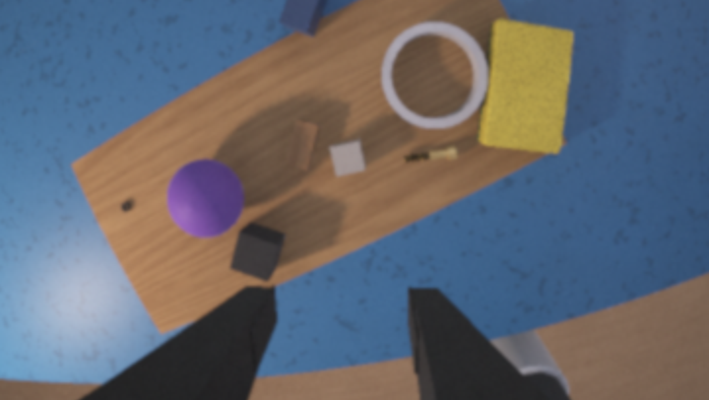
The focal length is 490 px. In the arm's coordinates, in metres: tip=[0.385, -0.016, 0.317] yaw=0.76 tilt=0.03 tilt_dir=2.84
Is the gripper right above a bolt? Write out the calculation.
Bolt: pixel (434, 154)
Going straight down, the gripper lands at: (370, 160)
Offset right in the image ~ 0.057 m
Offset up in the image ~ 0.006 m
Image right, in the arm's axes = (cos(yaw), sin(yaw)) = (cos(0.76), sin(0.76)) = (0.725, 0.689)
Image up, in the arm's axes = (-sin(yaw), cos(yaw)) = (-0.689, 0.725)
Move = offset right * image right + offset up * image up = 0.057 * (0.725, 0.689) + 0.006 * (-0.689, 0.725) = (0.037, 0.044) m
Target = tip + move = (0.385, -0.016) + (0.037, 0.044) = (0.422, 0.028) m
Length of the move = sqrt(0.037**2 + 0.044**2) = 0.057 m
Lined up (within 0.02 m)? 0.057 >= 0.02, so no
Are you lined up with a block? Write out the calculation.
Block: pixel (347, 158)
Going straight down, the gripper lands at: (370, 160)
Offset right in the image ~ -0.019 m
Offset up in the image ~ 0.004 m
Image right, in the arm's axes = (cos(yaw), sin(yaw)) = (cos(0.76), sin(0.76)) = (0.725, 0.689)
Image up, in the arm's axes = (-sin(yaw), cos(yaw)) = (-0.689, 0.725)
Move = offset right * image right + offset up * image up = -0.019 * (0.725, 0.689) + 0.004 * (-0.689, 0.725) = (-0.017, -0.010) m
Target = tip + move = (0.385, -0.016) + (-0.017, -0.010) = (0.368, -0.026) m
Length of the move = sqrt((-0.017)**2 + (-0.010)**2) = 0.01972 m
Lined up (within 0.02 m)? 0.01972 < 0.02, so yes
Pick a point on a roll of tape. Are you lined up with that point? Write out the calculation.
Roll of tape: pixel (475, 62)
Going straight down, the gripper lands at: (370, 160)
Offset right in the image ~ 0.092 m
Offset up in the image ~ 0.088 m
Image right, in the arm's axes = (cos(yaw), sin(yaw)) = (cos(0.76), sin(0.76)) = (0.725, 0.689)
Image up, in the arm's axes = (-sin(yaw), cos(yaw)) = (-0.689, 0.725)
Move = offset right * image right + offset up * image up = 0.092 * (0.725, 0.689) + 0.088 * (-0.689, 0.725) = (0.006, 0.127) m
Target = tip + move = (0.385, -0.016) + (0.006, 0.127) = (0.391, 0.111) m
Length of the move = sqrt(0.006**2 + 0.127**2) = 0.127 m
Lined up (within 0.02 m)? 0.127 >= 0.02, so no
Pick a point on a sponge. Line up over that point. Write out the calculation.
Sponge: pixel (526, 87)
Going straight down, the gripper lands at: (370, 160)
Offset right in the image ~ 0.136 m
Offset up in the image ~ 0.066 m
Image right, in the arm's axes = (cos(yaw), sin(yaw)) = (cos(0.76), sin(0.76)) = (0.725, 0.689)
Image up, in the arm's axes = (-sin(yaw), cos(yaw)) = (-0.689, 0.725)
Move = offset right * image right + offset up * image up = 0.136 * (0.725, 0.689) + 0.066 * (-0.689, 0.725) = (0.053, 0.142) m
Target = tip + move = (0.385, -0.016) + (0.053, 0.142) = (0.438, 0.126) m
Length of the move = sqrt(0.053**2 + 0.142**2) = 0.152 m
Lined up to begin with (within 0.02 m)? 0.152 >= 0.02, so no
